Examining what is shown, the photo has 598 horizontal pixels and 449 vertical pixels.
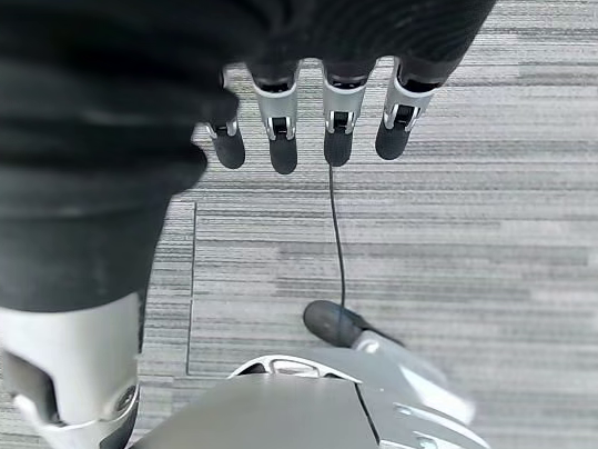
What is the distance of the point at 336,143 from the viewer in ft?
0.616

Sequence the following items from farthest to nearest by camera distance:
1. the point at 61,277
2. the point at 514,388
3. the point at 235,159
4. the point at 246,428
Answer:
the point at 514,388 → the point at 235,159 → the point at 246,428 → the point at 61,277

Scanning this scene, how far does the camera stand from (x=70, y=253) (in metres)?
0.061

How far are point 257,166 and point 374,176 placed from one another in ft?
0.617

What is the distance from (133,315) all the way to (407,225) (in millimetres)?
527

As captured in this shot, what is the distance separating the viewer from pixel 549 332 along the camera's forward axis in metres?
0.544

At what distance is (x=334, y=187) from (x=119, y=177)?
52.2 centimetres

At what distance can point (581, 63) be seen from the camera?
0.578m

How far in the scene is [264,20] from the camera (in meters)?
0.064

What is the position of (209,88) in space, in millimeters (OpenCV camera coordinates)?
(-17, -26, 67)

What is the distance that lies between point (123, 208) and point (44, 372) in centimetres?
4.2

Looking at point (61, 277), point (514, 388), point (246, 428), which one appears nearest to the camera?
point (61, 277)

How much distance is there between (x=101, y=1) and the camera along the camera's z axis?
47 mm

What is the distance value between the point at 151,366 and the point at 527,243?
61.7 cm

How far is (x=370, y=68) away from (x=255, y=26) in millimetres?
45

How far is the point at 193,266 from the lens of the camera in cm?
56.0

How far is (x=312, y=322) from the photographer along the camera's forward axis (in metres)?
0.542

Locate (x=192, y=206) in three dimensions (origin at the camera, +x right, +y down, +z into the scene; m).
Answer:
(-0.178, -0.031, 0.572)

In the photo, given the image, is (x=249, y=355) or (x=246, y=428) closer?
(x=246, y=428)

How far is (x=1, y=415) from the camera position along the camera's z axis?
0.549 m

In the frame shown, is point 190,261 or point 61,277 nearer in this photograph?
point 61,277

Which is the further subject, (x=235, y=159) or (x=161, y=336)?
(x=161, y=336)

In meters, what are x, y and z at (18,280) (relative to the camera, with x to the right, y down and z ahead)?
(-0.052, 0.010, 0.060)
